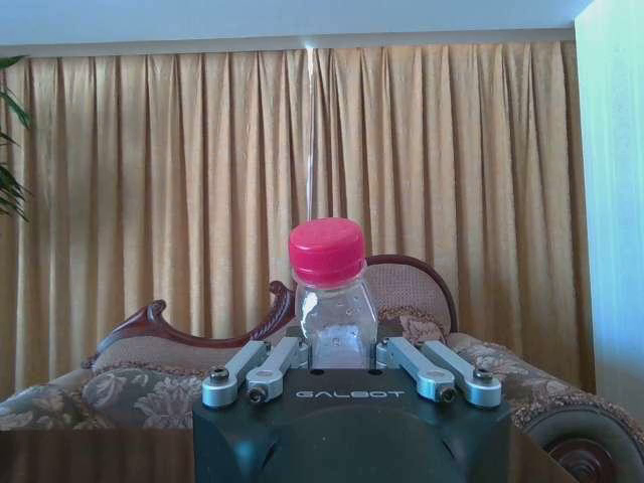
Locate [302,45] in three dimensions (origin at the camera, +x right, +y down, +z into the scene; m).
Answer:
(-0.092, -1.197, 2.359)

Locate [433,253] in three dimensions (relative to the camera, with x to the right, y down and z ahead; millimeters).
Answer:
(697, 54, 2377)

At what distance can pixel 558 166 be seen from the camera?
2.340 meters

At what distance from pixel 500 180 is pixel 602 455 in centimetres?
176.0

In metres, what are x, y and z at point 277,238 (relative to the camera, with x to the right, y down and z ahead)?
(-0.239, -0.031, 2.335)

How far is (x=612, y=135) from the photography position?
5.737 feet

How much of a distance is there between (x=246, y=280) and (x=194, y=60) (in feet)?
4.537

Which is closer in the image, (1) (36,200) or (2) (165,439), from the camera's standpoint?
(2) (165,439)

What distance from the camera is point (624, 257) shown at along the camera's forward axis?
5.545 ft

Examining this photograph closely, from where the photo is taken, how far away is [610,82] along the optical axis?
175.6cm

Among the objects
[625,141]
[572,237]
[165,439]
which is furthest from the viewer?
[572,237]

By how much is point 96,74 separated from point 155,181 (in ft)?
2.502

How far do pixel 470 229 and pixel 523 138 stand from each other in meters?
0.659

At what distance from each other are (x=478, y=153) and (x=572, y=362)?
1349 mm

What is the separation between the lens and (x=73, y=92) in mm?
2408

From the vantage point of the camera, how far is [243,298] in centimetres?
235.9

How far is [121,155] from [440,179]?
1948 mm

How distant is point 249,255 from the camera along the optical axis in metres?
2.346

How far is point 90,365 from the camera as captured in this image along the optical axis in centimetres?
177.3

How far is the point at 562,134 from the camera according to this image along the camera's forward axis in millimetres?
2340

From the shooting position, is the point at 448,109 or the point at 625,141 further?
the point at 448,109

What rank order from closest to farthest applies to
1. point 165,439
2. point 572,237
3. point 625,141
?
1. point 165,439
2. point 625,141
3. point 572,237
